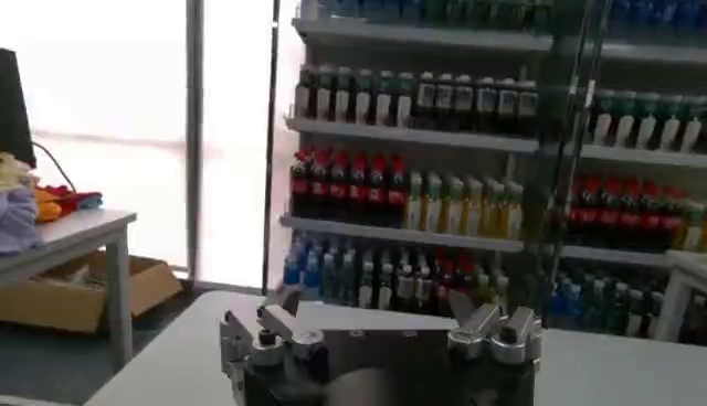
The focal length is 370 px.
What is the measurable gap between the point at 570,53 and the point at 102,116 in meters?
2.279

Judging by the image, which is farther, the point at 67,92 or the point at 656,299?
the point at 67,92

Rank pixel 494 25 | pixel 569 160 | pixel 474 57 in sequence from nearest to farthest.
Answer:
pixel 569 160
pixel 494 25
pixel 474 57

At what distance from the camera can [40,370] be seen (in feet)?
4.803

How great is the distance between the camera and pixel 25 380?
1418 mm

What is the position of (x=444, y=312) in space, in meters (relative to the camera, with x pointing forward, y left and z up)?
(1.384, -0.342, -0.400)

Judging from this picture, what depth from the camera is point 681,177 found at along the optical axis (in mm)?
1577

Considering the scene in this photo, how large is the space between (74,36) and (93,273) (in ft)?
4.236

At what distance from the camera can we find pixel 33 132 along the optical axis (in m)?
2.087

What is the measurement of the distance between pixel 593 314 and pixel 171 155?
2147mm

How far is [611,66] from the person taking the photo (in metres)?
1.375

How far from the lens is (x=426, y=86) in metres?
1.275

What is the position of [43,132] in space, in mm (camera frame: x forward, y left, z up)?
(2080, 1790, 430)

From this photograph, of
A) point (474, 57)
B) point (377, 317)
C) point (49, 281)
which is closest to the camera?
point (377, 317)

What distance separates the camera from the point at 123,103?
78.91 inches

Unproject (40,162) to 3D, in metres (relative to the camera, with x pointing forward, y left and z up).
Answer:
(2.113, 1.837, 0.263)

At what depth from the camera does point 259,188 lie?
6.592 ft

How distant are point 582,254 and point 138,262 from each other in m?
2.178

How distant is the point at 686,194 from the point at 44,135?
3183mm

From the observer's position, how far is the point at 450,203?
1321mm

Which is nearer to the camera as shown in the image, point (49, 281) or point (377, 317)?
point (377, 317)

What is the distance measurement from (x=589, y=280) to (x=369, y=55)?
4.100 feet
